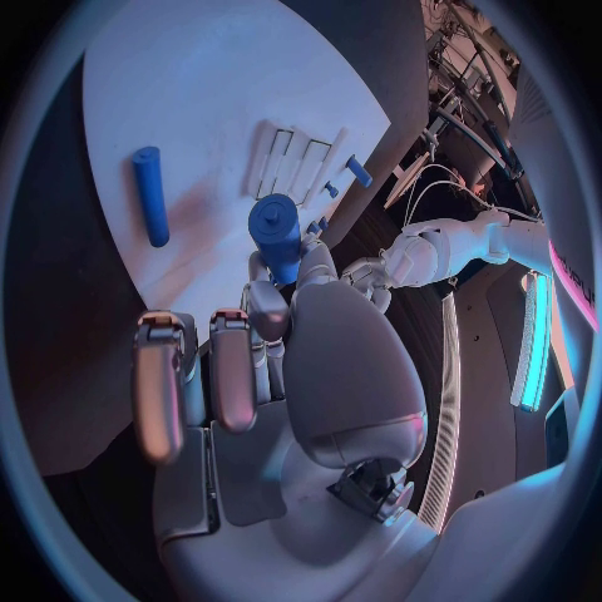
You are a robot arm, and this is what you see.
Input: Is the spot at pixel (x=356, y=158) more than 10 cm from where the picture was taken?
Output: yes
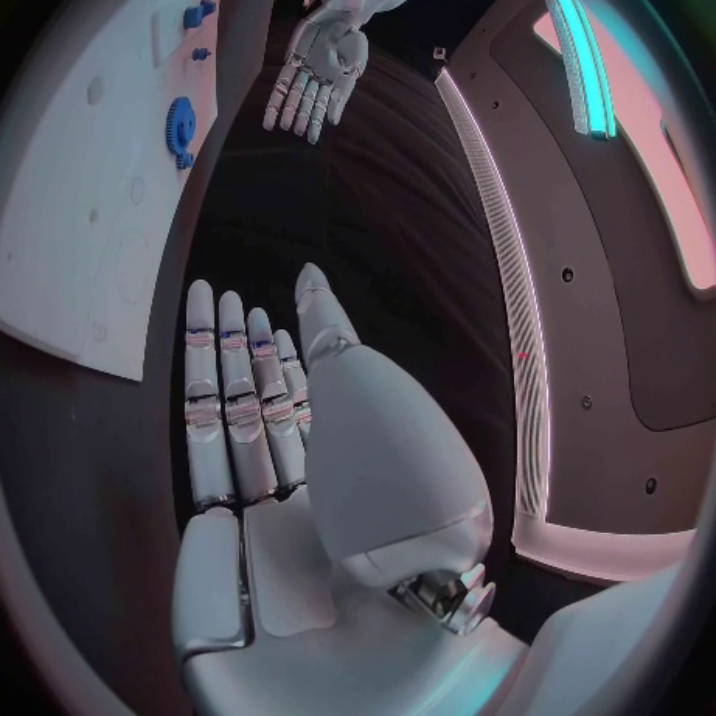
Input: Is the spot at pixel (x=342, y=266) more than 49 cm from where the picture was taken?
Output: yes
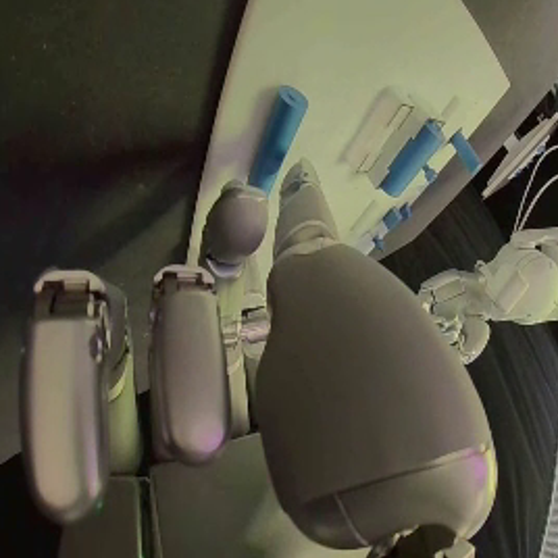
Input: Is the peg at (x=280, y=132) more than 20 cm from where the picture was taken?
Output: no
